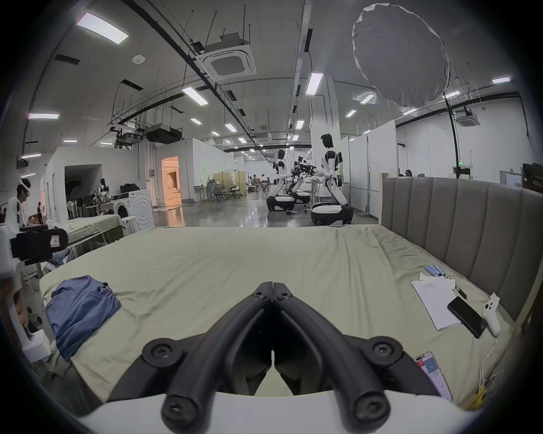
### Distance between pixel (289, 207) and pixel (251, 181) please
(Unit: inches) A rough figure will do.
167

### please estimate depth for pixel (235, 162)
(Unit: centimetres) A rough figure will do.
799

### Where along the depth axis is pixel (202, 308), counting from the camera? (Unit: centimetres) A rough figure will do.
36

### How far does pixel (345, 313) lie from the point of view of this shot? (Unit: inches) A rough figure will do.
13

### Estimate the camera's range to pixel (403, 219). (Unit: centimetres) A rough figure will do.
72

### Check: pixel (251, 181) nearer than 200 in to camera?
no

